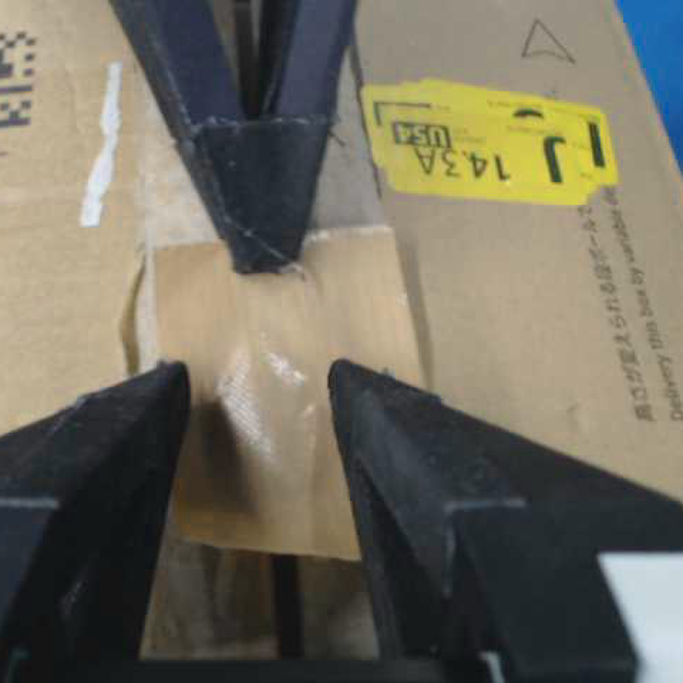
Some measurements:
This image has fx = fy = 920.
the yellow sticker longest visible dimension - 5.7 cm
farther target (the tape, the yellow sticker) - the yellow sticker
